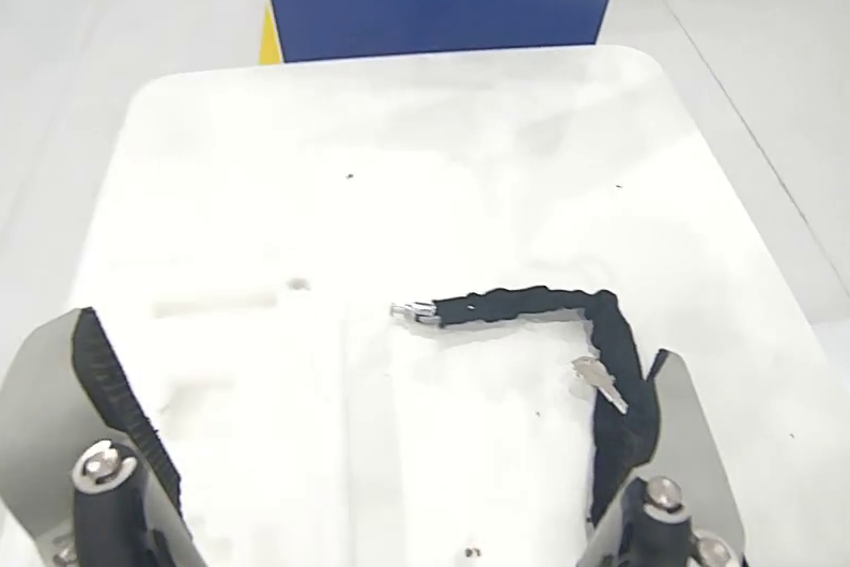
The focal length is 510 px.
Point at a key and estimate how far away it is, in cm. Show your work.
Location: (590, 367)
Opposite edges: (579, 357), (627, 405)
Size in pixels = √((627 - 579)² + (405 - 357)²) = 68 px
Physical size ≈ 4.8 cm
Depth = focal length · physical size / size in pixels = 510 · 4.8 / 68 = 36.0 cm
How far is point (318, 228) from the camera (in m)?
0.459
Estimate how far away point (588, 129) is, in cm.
51.9
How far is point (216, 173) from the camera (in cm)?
50.1
